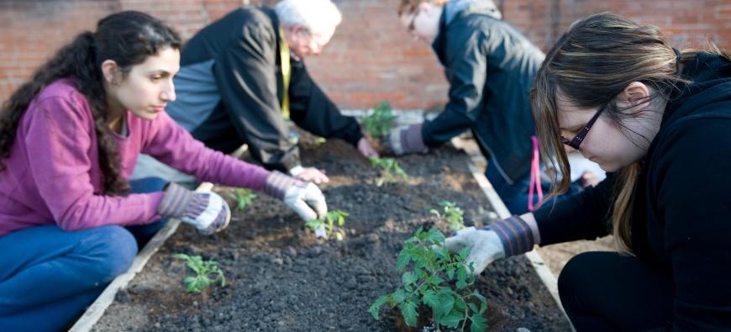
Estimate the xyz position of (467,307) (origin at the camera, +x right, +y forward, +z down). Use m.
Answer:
(0.37, 2.26, 0.51)

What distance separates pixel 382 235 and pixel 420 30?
1.61 meters

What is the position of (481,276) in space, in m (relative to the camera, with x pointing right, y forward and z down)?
(0.48, 2.60, 0.45)

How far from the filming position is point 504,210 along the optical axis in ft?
11.3

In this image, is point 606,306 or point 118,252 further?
point 118,252

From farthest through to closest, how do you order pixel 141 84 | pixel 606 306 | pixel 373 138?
1. pixel 373 138
2. pixel 141 84
3. pixel 606 306

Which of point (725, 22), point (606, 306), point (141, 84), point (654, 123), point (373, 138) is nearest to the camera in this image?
point (654, 123)

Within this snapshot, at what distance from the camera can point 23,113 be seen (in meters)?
2.60

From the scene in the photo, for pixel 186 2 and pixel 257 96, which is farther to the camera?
pixel 186 2

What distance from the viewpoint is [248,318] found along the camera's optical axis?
93.3 inches

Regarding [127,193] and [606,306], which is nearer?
[606,306]

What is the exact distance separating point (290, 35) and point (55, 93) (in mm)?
1520

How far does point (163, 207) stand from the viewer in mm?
2791

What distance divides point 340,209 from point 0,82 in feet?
17.3

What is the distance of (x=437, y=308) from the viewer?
80.3 inches

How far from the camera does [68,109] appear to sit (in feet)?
8.25

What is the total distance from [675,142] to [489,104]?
2579 mm

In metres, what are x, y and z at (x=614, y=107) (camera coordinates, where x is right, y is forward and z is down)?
(0.66, 1.68, -0.16)

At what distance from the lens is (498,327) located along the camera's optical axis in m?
2.24

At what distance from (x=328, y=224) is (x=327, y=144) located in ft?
5.13

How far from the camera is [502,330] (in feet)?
7.30

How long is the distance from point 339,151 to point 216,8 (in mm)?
2687

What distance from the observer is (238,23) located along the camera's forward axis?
3613 millimetres
